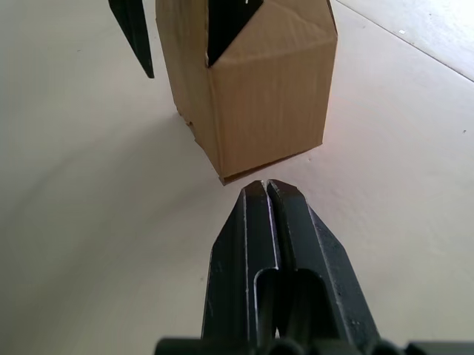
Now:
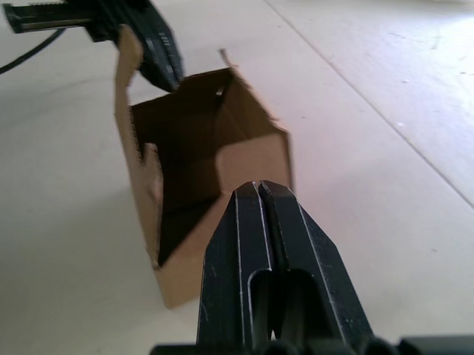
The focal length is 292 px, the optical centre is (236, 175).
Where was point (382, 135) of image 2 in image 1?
[389, 45]
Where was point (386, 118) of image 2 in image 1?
[388, 29]
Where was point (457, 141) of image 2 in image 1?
[456, 37]
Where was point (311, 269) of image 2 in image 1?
on the gripper
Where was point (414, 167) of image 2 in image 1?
[426, 66]
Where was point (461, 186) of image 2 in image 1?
[471, 73]
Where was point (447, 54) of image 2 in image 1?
out of view
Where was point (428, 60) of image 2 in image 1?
out of view
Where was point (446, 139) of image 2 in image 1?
[447, 37]
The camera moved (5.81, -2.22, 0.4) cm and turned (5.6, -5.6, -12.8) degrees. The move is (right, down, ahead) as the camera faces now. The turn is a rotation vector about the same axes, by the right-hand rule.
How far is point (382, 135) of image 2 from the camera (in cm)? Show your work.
Match in image 1: (389, 45)
Lens distortion: small
Without the rotation = (389, 45) rotated by (-5.6, 5.6, 12.8) degrees = (445, 112)
Parallax in x = 445 − 382 = 63 px
Pixels from centre = 445 − 236 = 209 px
Depth = (focal length × move right − pixels from centre × move ahead) ÷ parallax = (292 × 5.81 − 209 × 0.4) ÷ 63 = (1696.52 − 83.6) ÷ 63 = 1612.92 ÷ 63 = 25.6 cm
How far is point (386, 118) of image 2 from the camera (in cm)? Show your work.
Match in image 1: (388, 29)
Lens distortion: small
Without the rotation = (388, 29) rotated by (-5.6, 5.6, 12.8) degrees = (446, 96)
Parallax in x = 446 − 386 = 60 px
Pixels from centre = 446 − 236 = 210 px
Depth = (focal length × move right − pixels from centre × move ahead) ÷ parallax = (292 × 5.81 − 210 × 0.4) ÷ 60 = (1696.52 − 84) ÷ 60 = 1612.52 ÷ 60 = 26.9 cm
